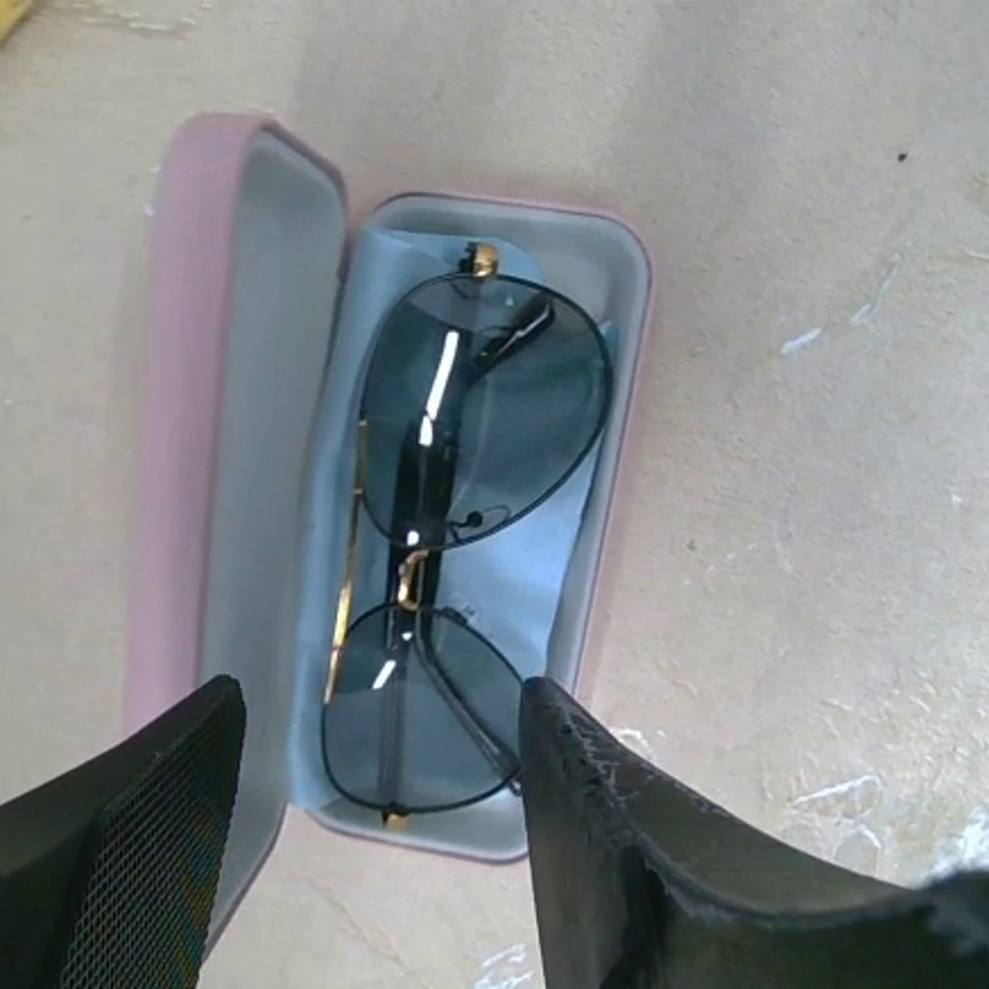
Side of the pinkish case @ (245, 469) with respect to the end effector: left or right?

Left, that's it.

What's the approach-axis offset to the pinkish case @ (245, 469) from the fingertips? Give it in cm.

About 4cm along the axis.

